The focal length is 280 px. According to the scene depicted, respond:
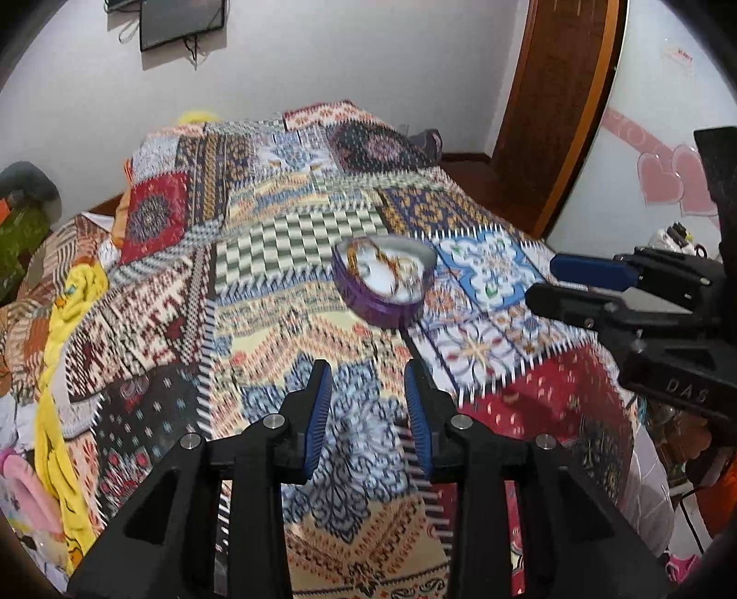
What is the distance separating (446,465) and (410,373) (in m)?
0.051

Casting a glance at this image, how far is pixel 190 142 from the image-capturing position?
0.491m

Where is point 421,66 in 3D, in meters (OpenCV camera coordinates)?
(0.310, -1.371, 1.247)

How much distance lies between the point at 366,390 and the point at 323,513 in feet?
0.308

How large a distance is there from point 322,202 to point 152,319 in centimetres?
25.4

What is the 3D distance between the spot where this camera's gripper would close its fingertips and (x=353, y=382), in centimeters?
7.6

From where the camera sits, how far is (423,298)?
0.757 ft

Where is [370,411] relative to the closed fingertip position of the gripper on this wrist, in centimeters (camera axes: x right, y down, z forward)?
(0.1, 4.5, 5.6)

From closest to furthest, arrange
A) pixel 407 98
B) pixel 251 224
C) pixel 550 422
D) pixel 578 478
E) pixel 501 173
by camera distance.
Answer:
pixel 578 478, pixel 550 422, pixel 251 224, pixel 407 98, pixel 501 173

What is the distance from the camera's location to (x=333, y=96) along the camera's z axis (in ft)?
4.072

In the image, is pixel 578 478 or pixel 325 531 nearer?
pixel 578 478

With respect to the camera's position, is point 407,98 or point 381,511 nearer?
point 381,511

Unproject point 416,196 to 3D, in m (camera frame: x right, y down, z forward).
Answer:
(0.071, -0.152, 0.408)

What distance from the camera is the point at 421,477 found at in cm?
15.7

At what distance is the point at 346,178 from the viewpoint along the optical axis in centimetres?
57.0

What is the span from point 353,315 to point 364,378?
0.063 m

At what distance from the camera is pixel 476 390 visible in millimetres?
197

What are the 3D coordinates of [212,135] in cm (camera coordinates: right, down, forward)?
(-41.1, -42.1, 56.8)

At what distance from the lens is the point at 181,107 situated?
0.888 metres

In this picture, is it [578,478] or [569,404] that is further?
[569,404]

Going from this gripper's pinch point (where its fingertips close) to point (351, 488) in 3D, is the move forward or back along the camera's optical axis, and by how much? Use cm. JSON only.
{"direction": "forward", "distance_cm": 2.3}

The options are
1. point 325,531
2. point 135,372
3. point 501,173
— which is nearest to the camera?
point 325,531

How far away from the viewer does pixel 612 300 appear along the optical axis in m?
0.089

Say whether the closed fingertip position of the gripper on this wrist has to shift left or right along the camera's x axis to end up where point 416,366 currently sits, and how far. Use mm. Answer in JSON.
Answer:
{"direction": "right", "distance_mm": 20}

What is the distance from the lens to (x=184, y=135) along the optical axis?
20.43 inches

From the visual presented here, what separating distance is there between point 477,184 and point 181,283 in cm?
194.5

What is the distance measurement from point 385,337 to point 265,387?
0.346ft
